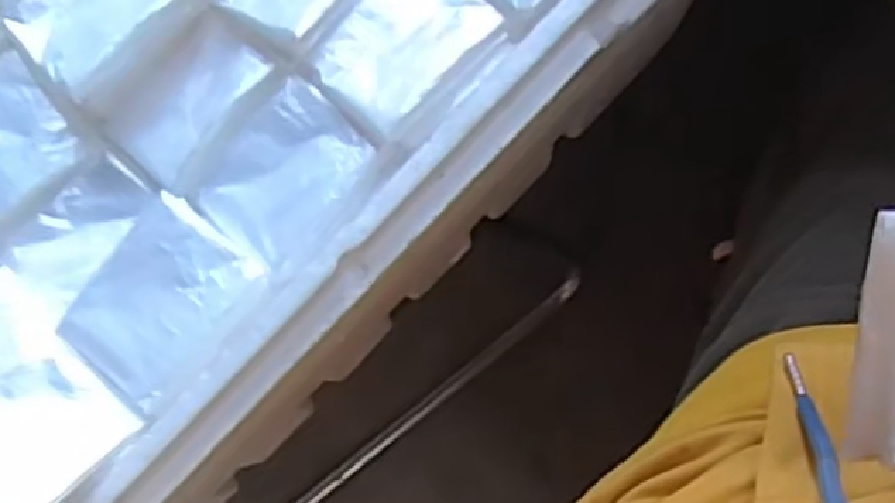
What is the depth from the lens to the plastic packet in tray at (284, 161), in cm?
43.0
